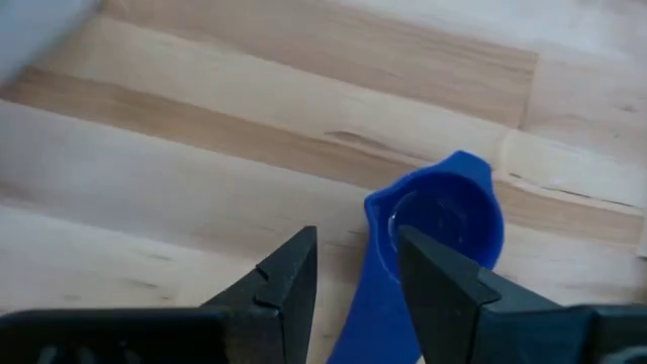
1. How much more forward travel do the fingers need to be level with the dark blue measuring cup?
33 millimeters
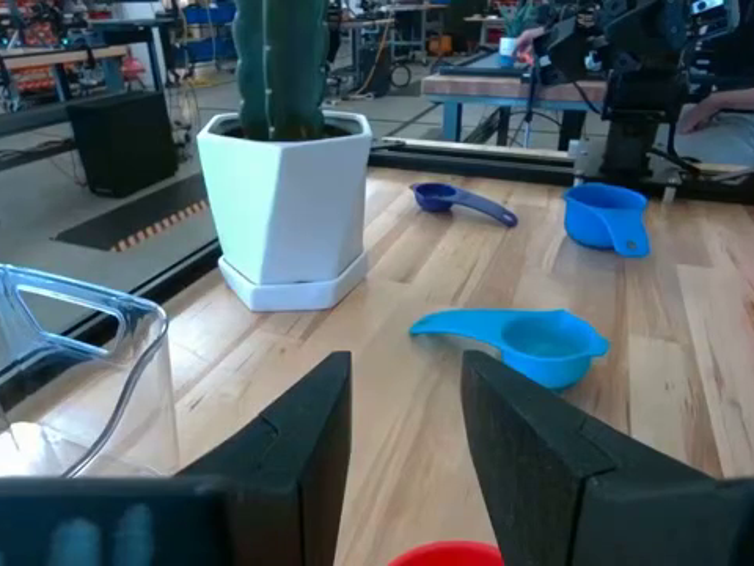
2. How much more forward travel do the fingers need to be level with the light blue cup at column 549, row 343?
224 millimeters
